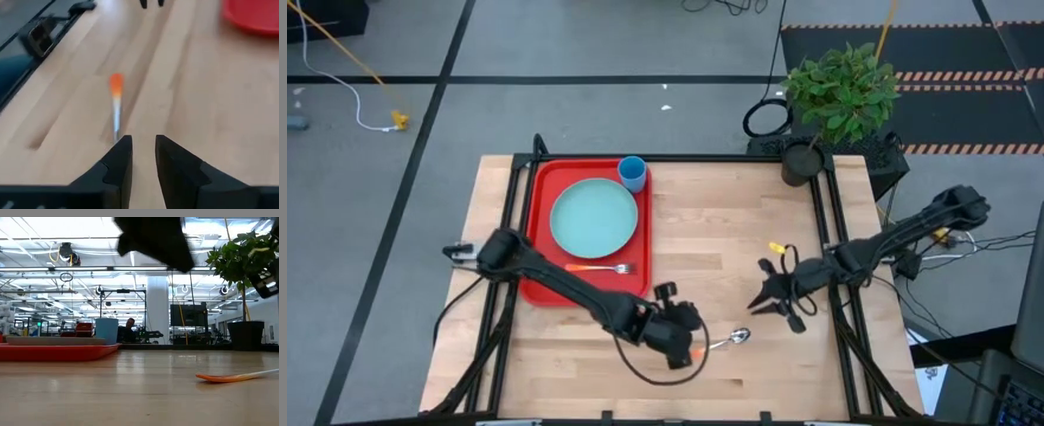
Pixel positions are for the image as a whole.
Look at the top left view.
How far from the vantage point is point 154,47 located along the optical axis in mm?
319

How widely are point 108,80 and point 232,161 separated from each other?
17.8 cm

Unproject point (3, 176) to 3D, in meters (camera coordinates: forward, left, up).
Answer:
(0.208, 0.147, -0.078)

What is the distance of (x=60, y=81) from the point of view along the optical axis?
294mm

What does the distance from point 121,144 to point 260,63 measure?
0.832 ft

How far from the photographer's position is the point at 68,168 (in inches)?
8.18

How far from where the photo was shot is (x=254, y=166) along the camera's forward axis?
0.19 m

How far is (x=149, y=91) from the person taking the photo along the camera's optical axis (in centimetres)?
26.4

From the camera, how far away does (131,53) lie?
12.46 inches

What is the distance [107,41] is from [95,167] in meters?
0.31

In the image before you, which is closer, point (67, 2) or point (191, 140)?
point (191, 140)

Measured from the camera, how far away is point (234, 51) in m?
0.29

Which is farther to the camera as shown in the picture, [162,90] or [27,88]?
[27,88]

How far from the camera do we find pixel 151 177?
0.642 ft

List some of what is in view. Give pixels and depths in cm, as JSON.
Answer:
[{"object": "spoon", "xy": [116, 100], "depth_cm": 25.9}]

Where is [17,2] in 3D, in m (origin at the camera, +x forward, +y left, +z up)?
(2.369, 1.472, 1.236)

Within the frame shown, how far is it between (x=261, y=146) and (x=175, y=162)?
6.57 inches

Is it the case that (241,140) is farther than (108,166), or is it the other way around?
(241,140)
